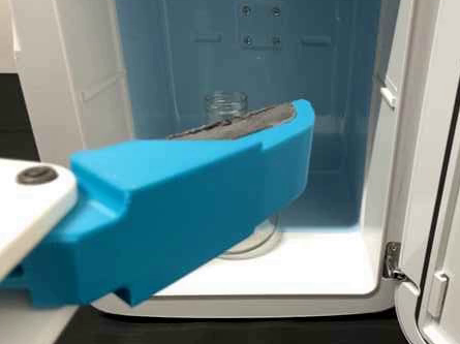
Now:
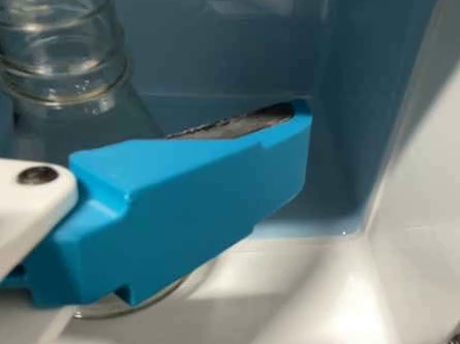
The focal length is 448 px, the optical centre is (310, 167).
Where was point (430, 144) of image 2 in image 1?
[376, 164]
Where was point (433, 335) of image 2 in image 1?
[380, 254]
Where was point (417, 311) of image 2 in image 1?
[377, 246]
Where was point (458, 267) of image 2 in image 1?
[384, 209]
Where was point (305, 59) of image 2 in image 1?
[337, 150]
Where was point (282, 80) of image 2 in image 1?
[324, 162]
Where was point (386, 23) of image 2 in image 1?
[365, 121]
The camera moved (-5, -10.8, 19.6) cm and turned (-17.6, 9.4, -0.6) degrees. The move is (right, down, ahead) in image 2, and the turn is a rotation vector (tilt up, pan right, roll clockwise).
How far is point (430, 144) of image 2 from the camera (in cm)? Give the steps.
Same point in image 1: (376, 164)
Lens distortion: small
Without the rotation = (376, 164) rotated by (17.6, -9.4, 0.6) degrees = (304, 22)
Shift in x = 304 - 430 = -126 px
Pixels from centre = 304 - 310 = -6 px
Depth = (focal length * move right - pixels from centre * move ahead) / shift = (448 * (-5) - (-6) * 19.6) / (-126) = (-2240 - (-117.6)) / (-126) = -2122.4 / (-126) = 16.8 cm
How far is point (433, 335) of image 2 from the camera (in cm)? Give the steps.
Same point in image 1: (380, 254)
Lens distortion: small
Without the rotation = (380, 254) rotated by (17.6, -9.4, 0.6) degrees = (305, 115)
Shift in y = 115 - 335 = -220 px
Pixels from centre = 115 - 167 = -52 px
Depth = (focal length * move down - pixels from centre * move ahead) / shift = (448 * (-10.8) - (-52) * 19.6) / (-220) = (-4838.4 - (-1019.2)) / (-220) = -3819.2 / (-220) = 17.4 cm
